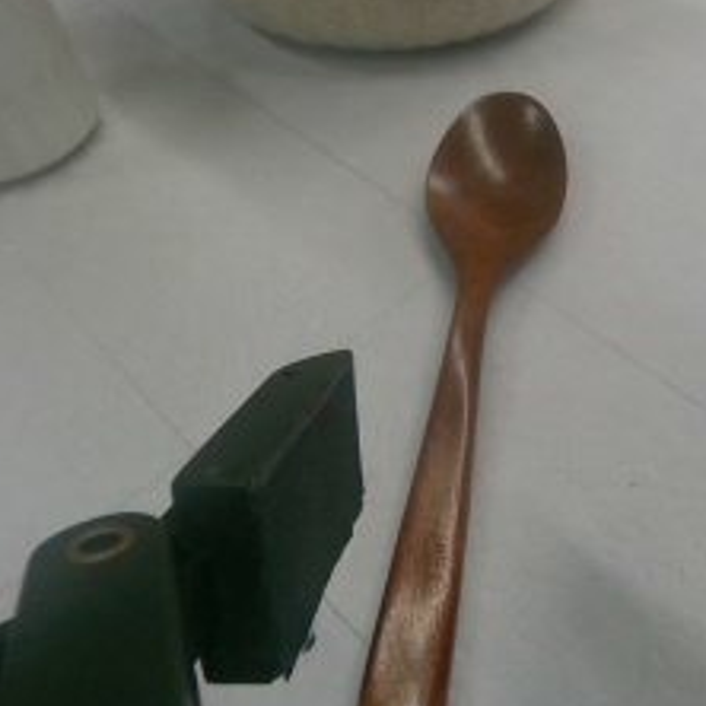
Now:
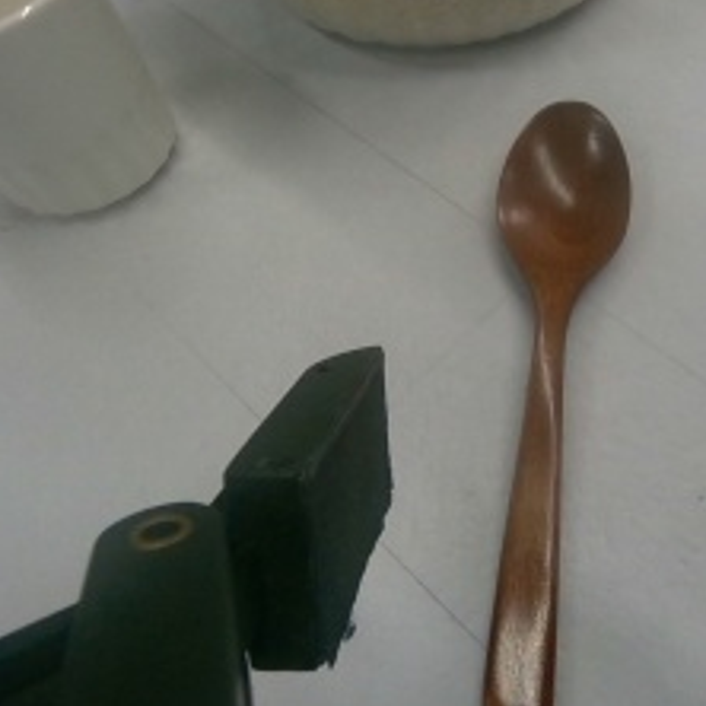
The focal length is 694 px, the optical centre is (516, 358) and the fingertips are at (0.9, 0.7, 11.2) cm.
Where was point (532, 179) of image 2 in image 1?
[463, 158]
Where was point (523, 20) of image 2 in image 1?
[467, 25]
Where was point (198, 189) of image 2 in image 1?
[114, 168]
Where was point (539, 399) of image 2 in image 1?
[451, 374]
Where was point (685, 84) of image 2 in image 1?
[628, 93]
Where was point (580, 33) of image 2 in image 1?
[525, 47]
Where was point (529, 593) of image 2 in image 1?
[425, 580]
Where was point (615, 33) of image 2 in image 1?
[560, 49]
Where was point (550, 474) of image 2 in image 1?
[459, 453]
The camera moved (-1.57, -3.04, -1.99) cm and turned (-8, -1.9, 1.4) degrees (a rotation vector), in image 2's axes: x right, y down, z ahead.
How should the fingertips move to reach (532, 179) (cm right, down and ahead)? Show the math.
Same point in image 1: (463, 158)
Lens distortion: small
With the camera's turn undone = (463, 158) rotated by (8, 1.9, -1.4) degrees = (478, 50)
Disparity in y = 50 - 179 = -129 px
Pixels from centre = 50 - 358 = -308 px
Depth = (focal length × move down - pixels from centre × move ahead) / disparity = (694 × (-3.04) - (-308) × (-1.99)) / (-129) = (-2109.76 - 612.92) / (-129) = -2722.68 / (-129) = 21.1 cm
Right of the camera = (x - centre x) × depth / focal length = (532 - 516) × 21.1 / 694 = 0.5 cm
Down from the camera = (y - centre y) × depth / focal length = (179 - 358) × 21.1 / 694 = -5.4 cm
Offset = (right, down, depth) - fingertips = (0.5, -5.4, 21.1) - (0.9, 0.7, 11.2) = (-0.4, -6.1, 9.9) cm
Between the fingers? no
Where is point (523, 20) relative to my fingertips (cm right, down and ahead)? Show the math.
Same point in image 1: (467, 25)
Lens distortion: small
With the camera's turn undone = (467, 25) rotated by (8, 1.9, -1.4) degrees = (477, -102)
Disparity in y = -102 - 20 = -122 px
Pixels from centre = -102 - 358 = -460 px
Depth = (focal length × move down - pixels from centre × move ahead) / disparity = (694 × (-3.04) - (-460) × (-1.99)) / (-122) = (-2109.76 - 915.4) / (-122) = -3025.16 / (-122) = 24.8 cm
Right of the camera = (x - centre x) × depth / focal length = (523 - 516) × 24.8 / 694 = 0.3 cm
Down from the camera = (y - centre y) × depth / focal length = (20 - 358) × 24.8 / 694 = -12.1 cm
Offset = (right, down, depth) - fingertips = (0.3, -12.1, 24.8) - (0.9, 0.7, 11.2) = (-0.6, -12.8, 13.6) cm
Between the fingers? no
